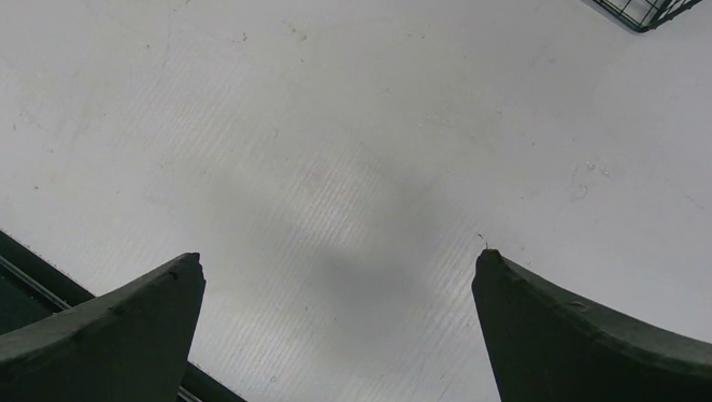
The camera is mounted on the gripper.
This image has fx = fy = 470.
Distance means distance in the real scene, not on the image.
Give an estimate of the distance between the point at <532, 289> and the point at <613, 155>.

roughly 246 mm

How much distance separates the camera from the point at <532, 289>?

roughly 107 mm

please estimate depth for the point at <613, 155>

roughly 310 mm

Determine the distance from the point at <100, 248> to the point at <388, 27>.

roughly 259 mm

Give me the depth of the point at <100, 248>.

roughly 328 mm

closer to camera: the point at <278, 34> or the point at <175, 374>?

the point at <175, 374>

